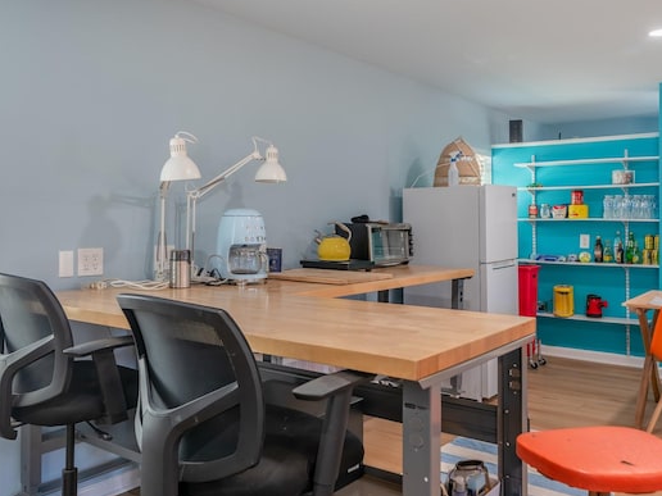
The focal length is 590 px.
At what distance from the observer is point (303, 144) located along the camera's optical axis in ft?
12.3

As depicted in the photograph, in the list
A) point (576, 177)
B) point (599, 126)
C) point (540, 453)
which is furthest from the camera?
point (599, 126)

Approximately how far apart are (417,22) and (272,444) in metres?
2.75

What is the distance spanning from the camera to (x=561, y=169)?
571cm

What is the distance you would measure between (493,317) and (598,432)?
509 millimetres

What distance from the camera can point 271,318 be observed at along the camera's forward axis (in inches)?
71.3

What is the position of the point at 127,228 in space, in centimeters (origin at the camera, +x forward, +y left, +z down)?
(279, 97, -9)

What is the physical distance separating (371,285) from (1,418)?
171 centimetres

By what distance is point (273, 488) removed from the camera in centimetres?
132

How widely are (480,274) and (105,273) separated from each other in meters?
2.52

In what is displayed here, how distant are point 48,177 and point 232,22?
142cm

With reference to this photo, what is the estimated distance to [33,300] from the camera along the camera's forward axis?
1.78 metres

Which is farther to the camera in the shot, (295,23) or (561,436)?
(295,23)

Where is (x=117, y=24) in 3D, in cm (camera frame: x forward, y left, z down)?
(273, 100, -104)

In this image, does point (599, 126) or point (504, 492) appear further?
point (599, 126)

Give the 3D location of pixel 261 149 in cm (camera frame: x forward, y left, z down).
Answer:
(347, 41, -58)

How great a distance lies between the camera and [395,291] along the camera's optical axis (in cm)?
448

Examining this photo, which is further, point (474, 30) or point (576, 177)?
point (576, 177)

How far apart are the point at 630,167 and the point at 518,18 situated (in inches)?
101

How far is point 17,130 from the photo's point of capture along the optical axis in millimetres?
2399

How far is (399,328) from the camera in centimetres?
160

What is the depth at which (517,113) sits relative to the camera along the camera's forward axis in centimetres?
632

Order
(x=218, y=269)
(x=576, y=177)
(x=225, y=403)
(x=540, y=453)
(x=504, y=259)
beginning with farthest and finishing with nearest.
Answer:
(x=576, y=177) → (x=504, y=259) → (x=218, y=269) → (x=540, y=453) → (x=225, y=403)
